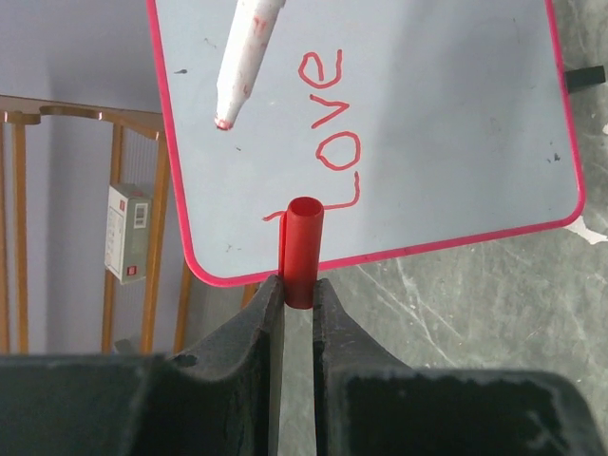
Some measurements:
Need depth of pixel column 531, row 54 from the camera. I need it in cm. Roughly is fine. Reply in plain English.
The range from the camera to pixel column 531, row 54 is 31cm.
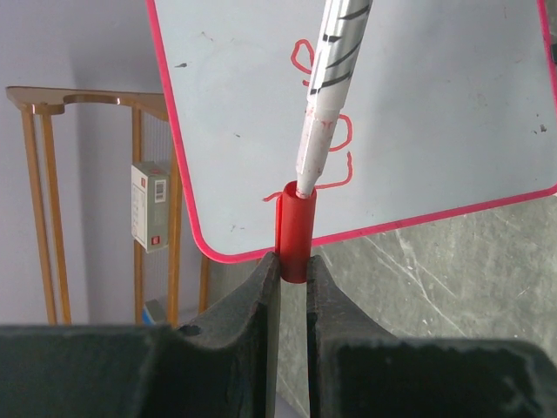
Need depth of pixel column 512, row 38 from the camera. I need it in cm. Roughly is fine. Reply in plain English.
The range from the camera to pixel column 512, row 38 is 28cm.
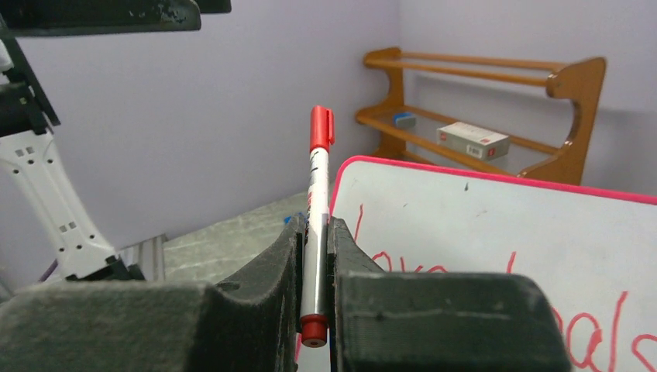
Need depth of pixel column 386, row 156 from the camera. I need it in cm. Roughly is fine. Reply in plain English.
The range from the camera to pixel column 386, row 156 is 96cm.
